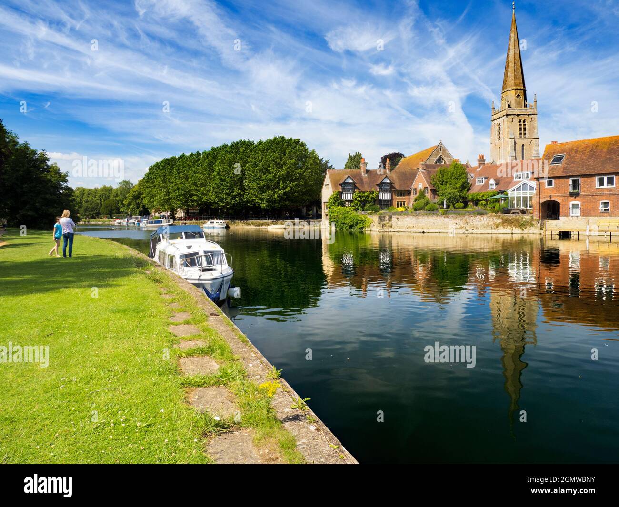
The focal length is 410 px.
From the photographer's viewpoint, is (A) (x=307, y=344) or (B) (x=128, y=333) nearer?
(B) (x=128, y=333)

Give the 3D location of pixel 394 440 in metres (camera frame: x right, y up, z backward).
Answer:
(1.76, -3.85, -8.43)

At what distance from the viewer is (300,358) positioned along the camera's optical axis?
1326cm

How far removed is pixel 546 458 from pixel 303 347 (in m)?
8.11

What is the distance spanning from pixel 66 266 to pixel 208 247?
7.42 m

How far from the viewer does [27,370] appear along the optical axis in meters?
7.95

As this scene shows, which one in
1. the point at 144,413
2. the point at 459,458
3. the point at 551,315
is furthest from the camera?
the point at 551,315

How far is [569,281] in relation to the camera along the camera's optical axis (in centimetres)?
2531

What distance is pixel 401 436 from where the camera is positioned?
28.1 feet

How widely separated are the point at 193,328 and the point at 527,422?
900cm

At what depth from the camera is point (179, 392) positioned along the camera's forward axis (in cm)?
743

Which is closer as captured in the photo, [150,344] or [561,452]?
[561,452]

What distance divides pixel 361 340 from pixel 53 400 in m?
10.1

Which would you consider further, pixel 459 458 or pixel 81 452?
pixel 459 458

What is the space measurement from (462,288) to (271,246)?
3322 cm

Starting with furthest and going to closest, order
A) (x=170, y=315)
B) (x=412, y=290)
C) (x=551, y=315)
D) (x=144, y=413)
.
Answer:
(x=412, y=290)
(x=551, y=315)
(x=170, y=315)
(x=144, y=413)

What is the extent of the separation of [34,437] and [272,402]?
361 centimetres

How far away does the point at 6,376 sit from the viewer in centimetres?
769

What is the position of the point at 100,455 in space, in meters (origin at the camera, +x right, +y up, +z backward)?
(-2.75, -2.66, -5.38)

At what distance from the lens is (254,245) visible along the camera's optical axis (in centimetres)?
5631

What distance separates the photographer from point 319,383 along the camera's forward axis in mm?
11211

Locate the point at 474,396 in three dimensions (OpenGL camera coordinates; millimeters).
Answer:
(4144, -3600, -10273)

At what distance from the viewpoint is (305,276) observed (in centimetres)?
2945
